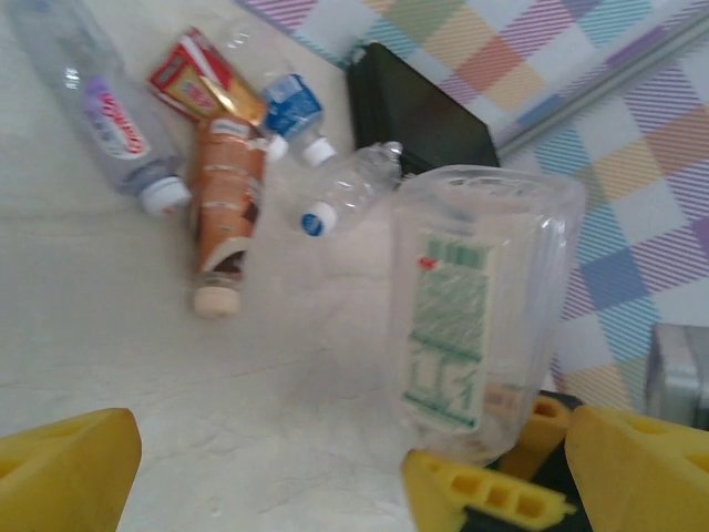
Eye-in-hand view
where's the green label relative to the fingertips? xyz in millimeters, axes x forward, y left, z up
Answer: (54, -33, 13)
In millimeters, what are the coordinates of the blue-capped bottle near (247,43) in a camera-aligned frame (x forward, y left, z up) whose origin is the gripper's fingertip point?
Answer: (334, 100, 256)
